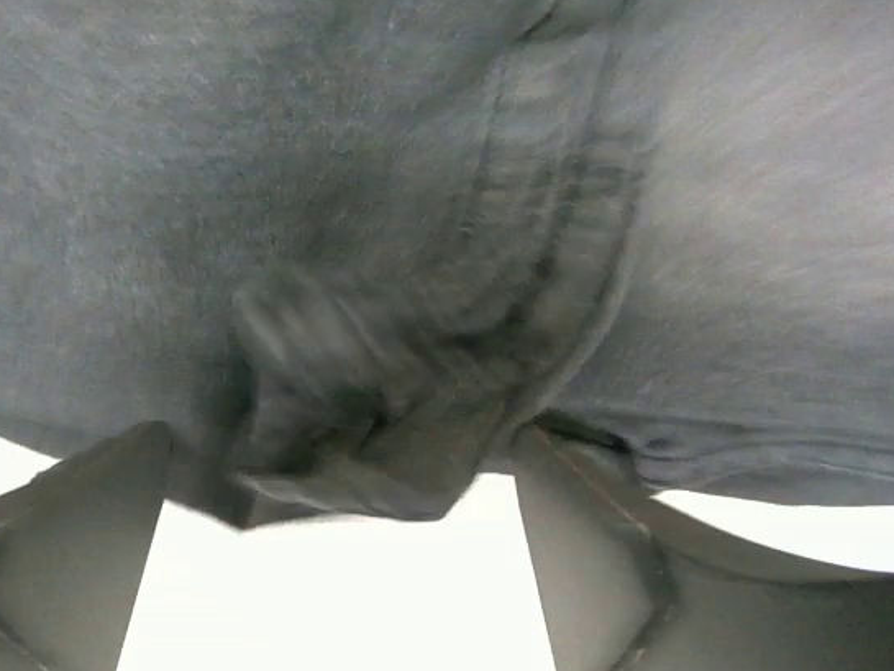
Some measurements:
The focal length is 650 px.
Along the approach axis, how far is the trousers seen at (342, 212) ahead of the jaws in cm? Leave out the unit.
4.9

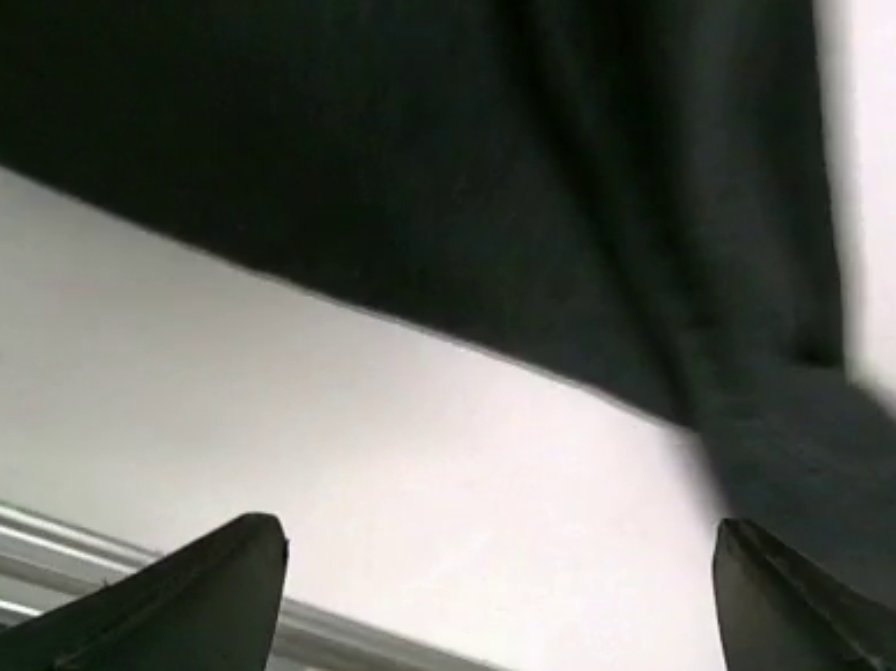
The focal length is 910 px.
Along the approach axis, how far is the dark fabric seen at (383, 102) ahead of the jaws in cm? Leave out the unit.
8.9

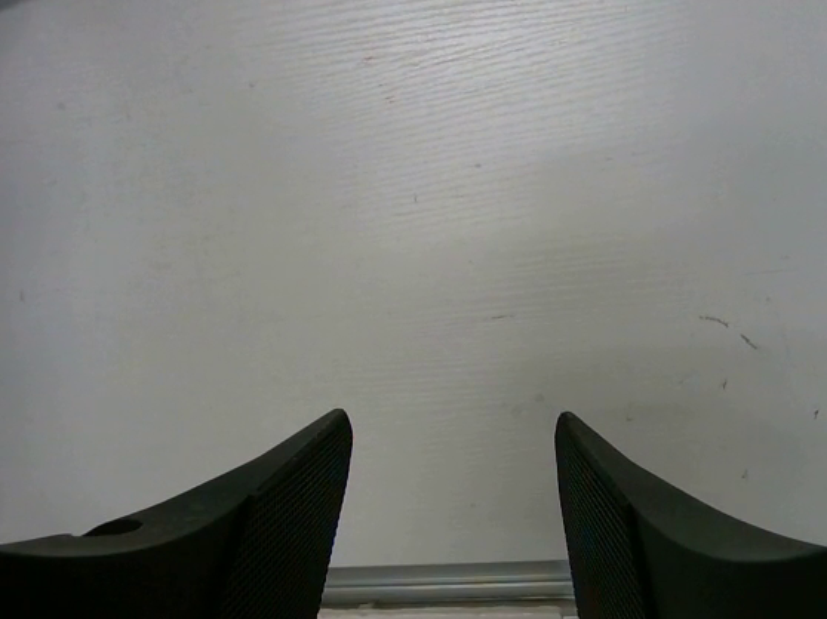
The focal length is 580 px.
Along the approach axis, how far is the metal rail seen at (446, 585) ahead of the jaws in cm? Leave out the unit.
4.1

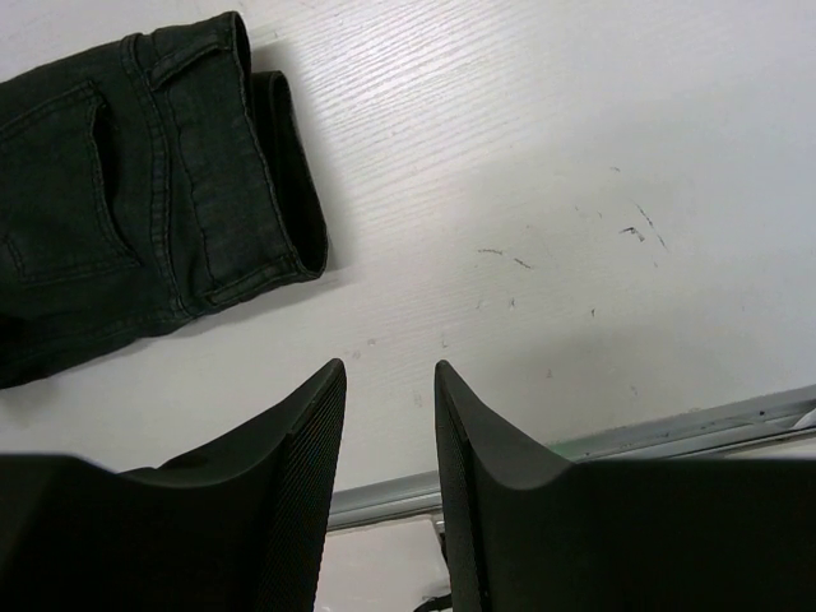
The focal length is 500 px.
Along the approach axis, how far is the trousers seen at (116, 217) ahead of the jaws in cm? Leave out the unit.
14.9

